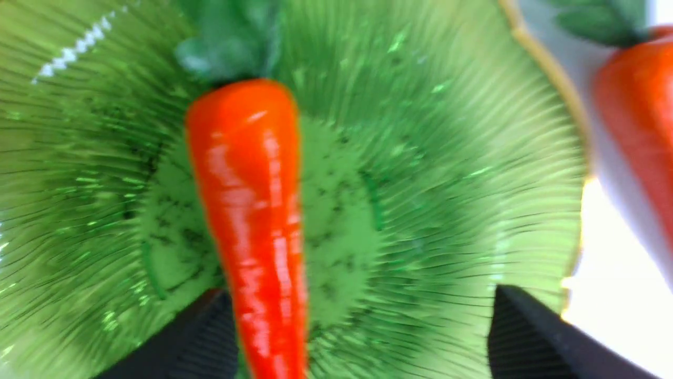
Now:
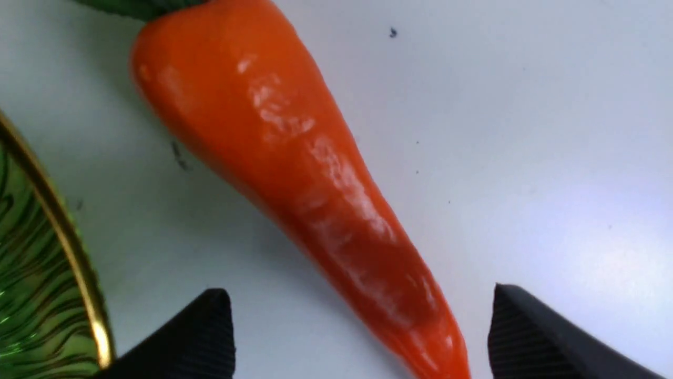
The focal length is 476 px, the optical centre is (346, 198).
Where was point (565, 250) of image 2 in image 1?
out of view
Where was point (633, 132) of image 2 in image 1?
out of view
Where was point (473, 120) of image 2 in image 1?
out of view
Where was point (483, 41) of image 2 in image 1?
out of view
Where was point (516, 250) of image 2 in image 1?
out of view
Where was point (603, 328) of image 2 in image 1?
out of view
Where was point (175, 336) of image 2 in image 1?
on the gripper
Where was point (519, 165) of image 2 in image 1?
out of view
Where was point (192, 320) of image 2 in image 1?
on the gripper
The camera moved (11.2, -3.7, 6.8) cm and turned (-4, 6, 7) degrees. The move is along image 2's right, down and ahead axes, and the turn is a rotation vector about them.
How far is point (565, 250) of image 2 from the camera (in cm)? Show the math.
Match in image 1: out of view, so can't triangulate
Depth: about 17.6 cm
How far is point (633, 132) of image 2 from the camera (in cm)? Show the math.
Match in image 1: out of view, so can't triangulate
Depth: about 17.3 cm
